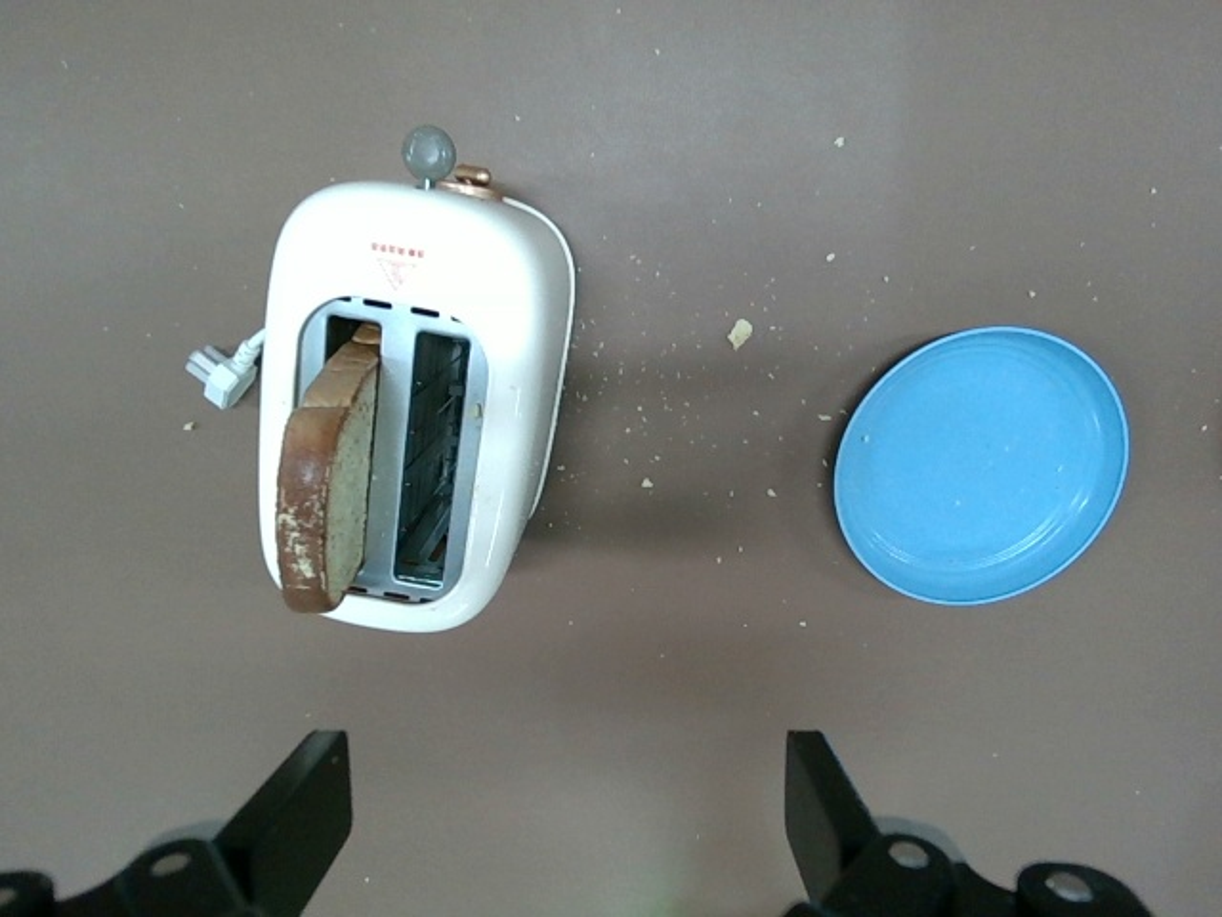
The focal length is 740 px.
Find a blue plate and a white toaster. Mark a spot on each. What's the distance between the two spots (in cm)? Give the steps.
Blue plate: pixel (982, 465), depth ≈ 51.8 cm
White toaster: pixel (516, 287), depth ≈ 33.4 cm
Offset across the image ≈ 31.2 cm
Depth offset = 51.8 - 33.4 = 18.4 cm
Straight-line distance = sqrt(offset across the image^2 + depth offset^2) = sqrt(31.2^2 + 18.4^2) = 36.2 cm
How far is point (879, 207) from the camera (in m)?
0.470
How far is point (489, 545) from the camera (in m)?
0.368
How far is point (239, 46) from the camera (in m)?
0.447
